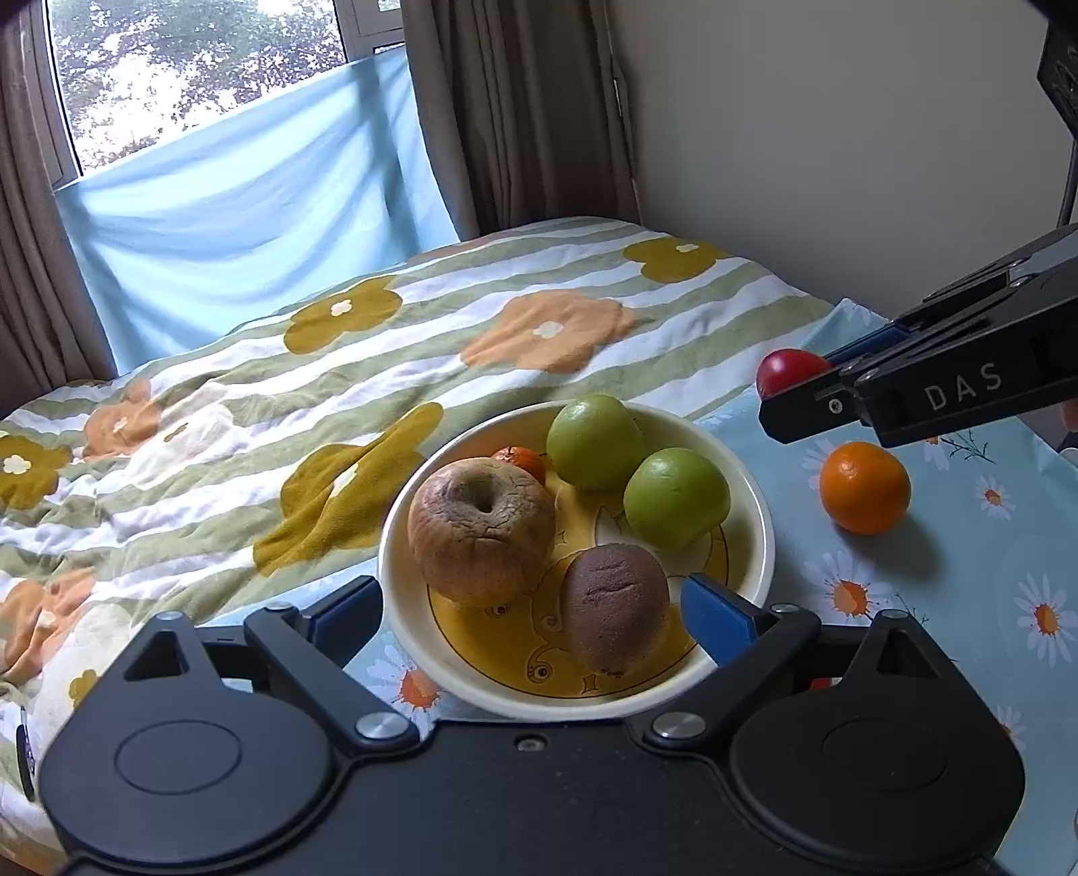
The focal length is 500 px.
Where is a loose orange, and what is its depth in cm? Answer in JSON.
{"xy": [864, 487], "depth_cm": 22.7}
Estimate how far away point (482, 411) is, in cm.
64.4
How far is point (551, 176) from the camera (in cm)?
126.8
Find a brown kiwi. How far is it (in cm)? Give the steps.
Location: (617, 607)
Edge pixels: (559, 609), (669, 609)
Apparent span = 669 − 559 = 110 px
True span ≈ 4.8 cm
Depth = focal length × true span / apparent span = 500 × 4.8 / 110 = 21.8 cm
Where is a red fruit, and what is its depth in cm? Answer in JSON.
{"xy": [789, 368], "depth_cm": 16.7}
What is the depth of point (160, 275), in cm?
108.3
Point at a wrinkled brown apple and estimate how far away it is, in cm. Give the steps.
Location: (482, 529)
Edge pixels: (408, 517), (553, 546)
Apparent span = √((553 − 408)² + (546 − 517)²) = 148 px
True span ≈ 6.7 cm
Depth = focal length × true span / apparent span = 500 × 6.7 / 148 = 22.6 cm
